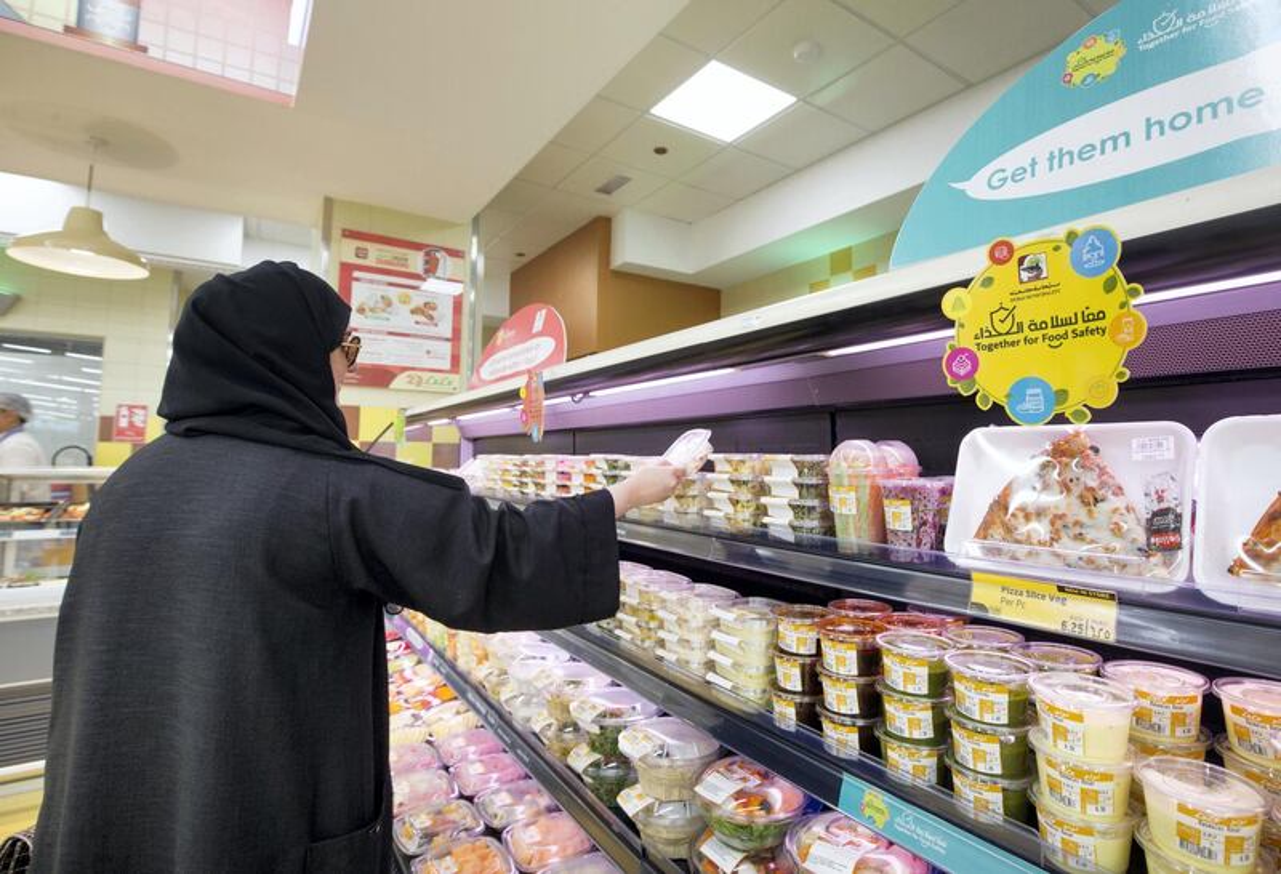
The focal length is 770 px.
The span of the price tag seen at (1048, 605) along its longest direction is 11.8 centimetres.
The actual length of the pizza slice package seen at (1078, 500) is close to 23.7 centimetres.
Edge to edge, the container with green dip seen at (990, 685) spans 9.5 centimetres.
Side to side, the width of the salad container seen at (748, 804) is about 13.8 centimetres.
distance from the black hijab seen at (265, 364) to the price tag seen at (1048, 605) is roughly 83.4 centimetres
